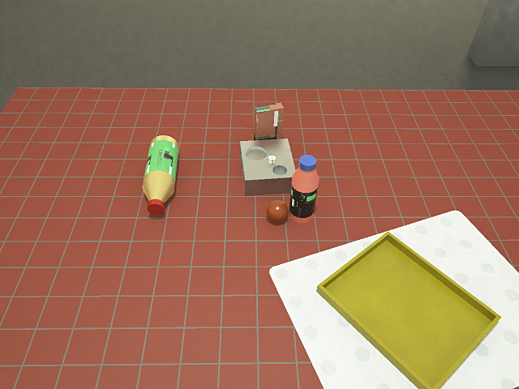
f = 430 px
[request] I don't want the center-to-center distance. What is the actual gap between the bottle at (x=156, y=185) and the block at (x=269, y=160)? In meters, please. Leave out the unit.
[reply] 0.13
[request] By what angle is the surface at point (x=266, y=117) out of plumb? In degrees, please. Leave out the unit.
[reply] 0
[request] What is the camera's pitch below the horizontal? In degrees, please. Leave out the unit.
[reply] 46
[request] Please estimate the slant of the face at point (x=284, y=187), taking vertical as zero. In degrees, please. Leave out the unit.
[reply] 0
